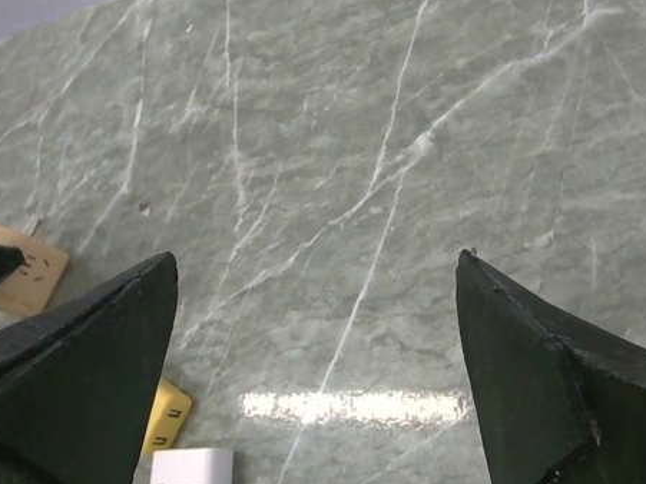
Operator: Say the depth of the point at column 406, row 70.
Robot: About 15.7 in
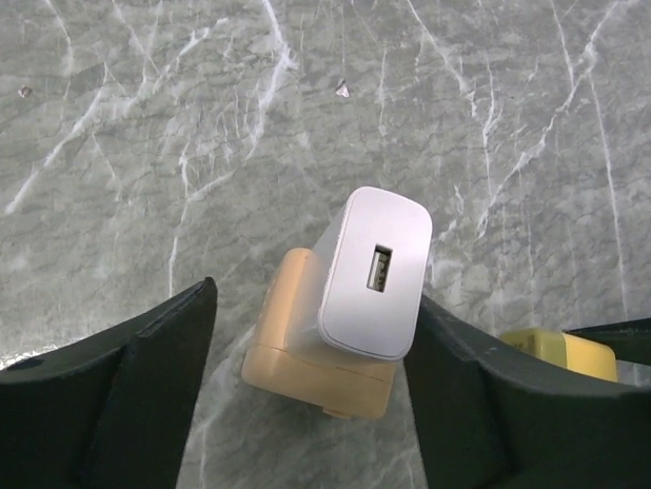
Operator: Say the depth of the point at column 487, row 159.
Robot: About 11.1 in
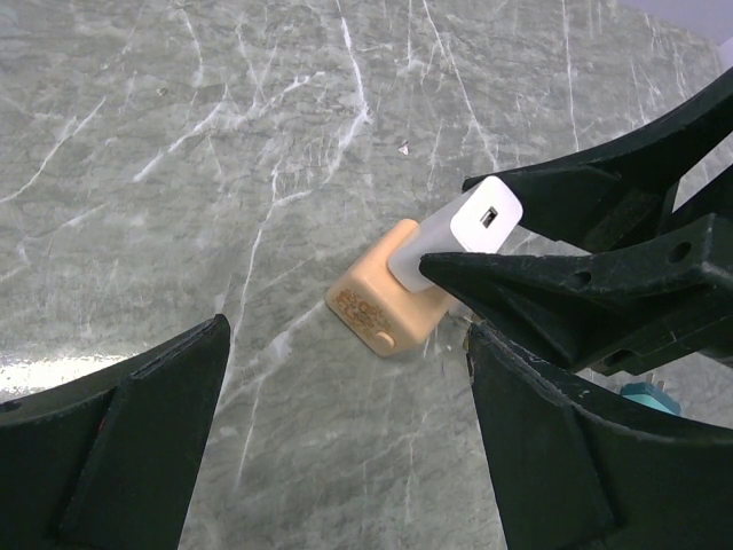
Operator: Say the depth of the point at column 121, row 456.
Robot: About 3.4 in
